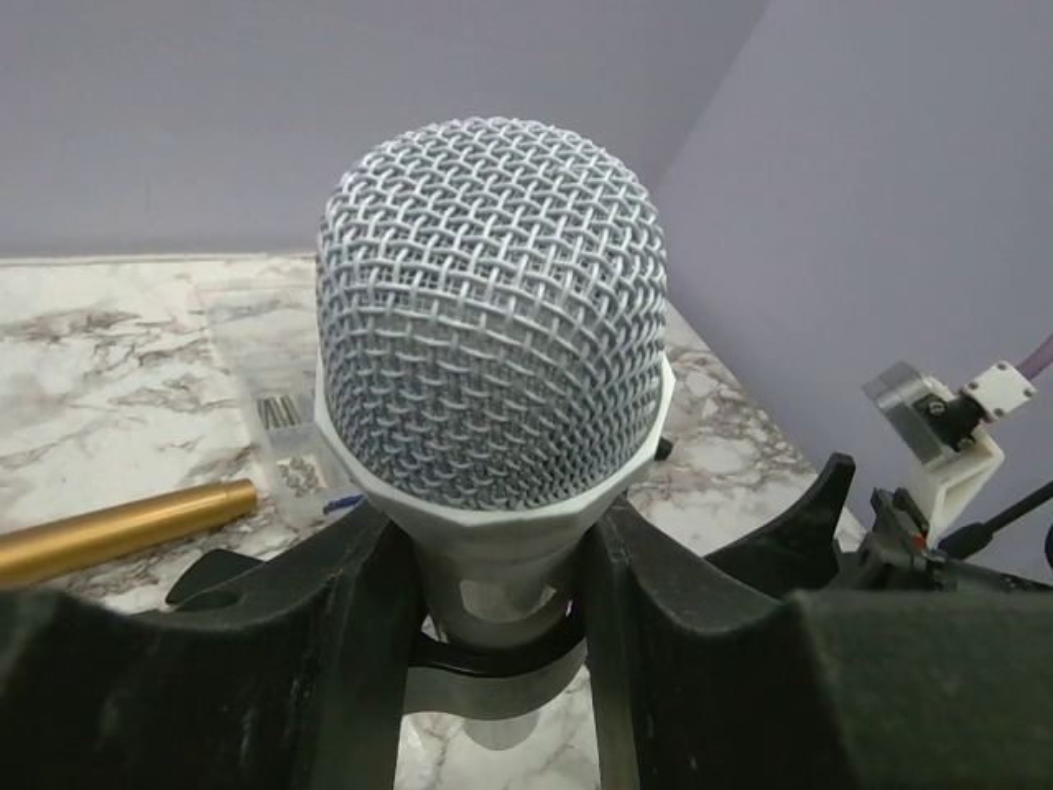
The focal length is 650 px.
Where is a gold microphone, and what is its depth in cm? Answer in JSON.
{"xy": [41, 552], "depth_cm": 38.3}
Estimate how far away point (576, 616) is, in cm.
12.5
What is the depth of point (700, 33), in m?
0.766
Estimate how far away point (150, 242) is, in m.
0.610
